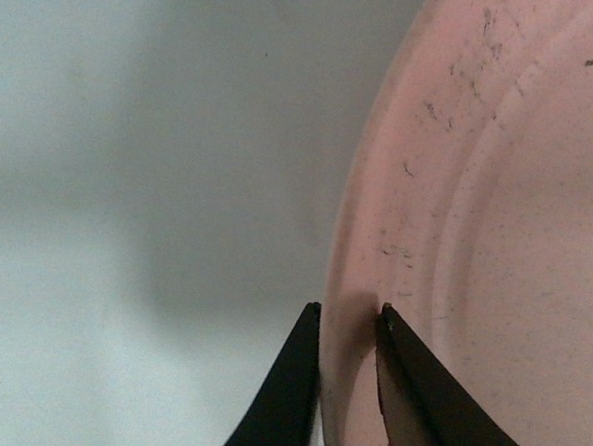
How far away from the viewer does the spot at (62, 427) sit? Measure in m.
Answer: 0.122 metres
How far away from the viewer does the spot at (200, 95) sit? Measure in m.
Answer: 0.104 metres
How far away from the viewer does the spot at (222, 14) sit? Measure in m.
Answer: 0.100 metres
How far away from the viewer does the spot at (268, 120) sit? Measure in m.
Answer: 0.107 metres
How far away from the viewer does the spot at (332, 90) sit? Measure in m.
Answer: 0.106 metres
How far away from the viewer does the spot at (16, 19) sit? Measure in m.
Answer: 0.097 metres
